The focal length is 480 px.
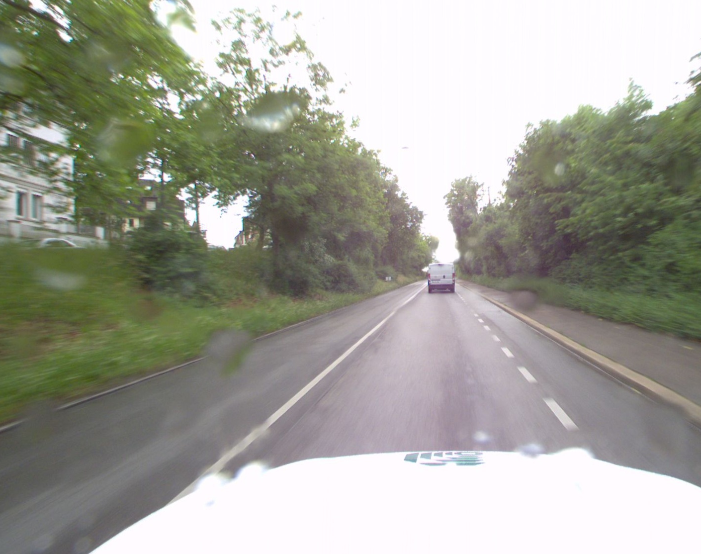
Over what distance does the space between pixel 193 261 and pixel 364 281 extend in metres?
18.5

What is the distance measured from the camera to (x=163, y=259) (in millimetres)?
16224

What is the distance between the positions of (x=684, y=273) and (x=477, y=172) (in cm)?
4614

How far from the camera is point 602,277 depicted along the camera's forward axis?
13.9 m

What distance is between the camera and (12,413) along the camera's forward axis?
6.90 m

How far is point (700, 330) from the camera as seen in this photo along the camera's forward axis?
7098 millimetres

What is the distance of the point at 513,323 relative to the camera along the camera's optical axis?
13.2 meters

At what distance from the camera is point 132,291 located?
15.5 m

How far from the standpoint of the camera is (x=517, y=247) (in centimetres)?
2741

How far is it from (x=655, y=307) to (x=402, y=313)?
408 inches

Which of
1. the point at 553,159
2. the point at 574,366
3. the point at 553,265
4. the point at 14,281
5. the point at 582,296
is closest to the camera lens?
the point at 574,366

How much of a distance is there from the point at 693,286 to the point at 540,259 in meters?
13.6

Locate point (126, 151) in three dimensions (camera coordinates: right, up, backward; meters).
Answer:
(-4.43, 2.54, -10.84)

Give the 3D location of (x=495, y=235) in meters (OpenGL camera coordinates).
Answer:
(10.16, 2.78, -31.88)

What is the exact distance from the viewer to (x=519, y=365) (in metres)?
7.27

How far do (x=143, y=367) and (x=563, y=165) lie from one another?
1369cm

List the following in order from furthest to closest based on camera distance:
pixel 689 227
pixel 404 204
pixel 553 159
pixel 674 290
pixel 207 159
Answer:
pixel 404 204
pixel 207 159
pixel 553 159
pixel 689 227
pixel 674 290

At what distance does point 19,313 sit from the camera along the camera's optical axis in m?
10.9

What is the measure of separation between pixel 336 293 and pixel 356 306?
5.69m

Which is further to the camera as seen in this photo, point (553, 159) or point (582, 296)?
point (553, 159)

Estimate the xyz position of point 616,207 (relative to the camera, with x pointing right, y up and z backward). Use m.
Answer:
(7.09, 1.84, -11.74)

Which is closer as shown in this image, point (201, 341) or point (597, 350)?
point (597, 350)

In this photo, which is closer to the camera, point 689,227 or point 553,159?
point 689,227
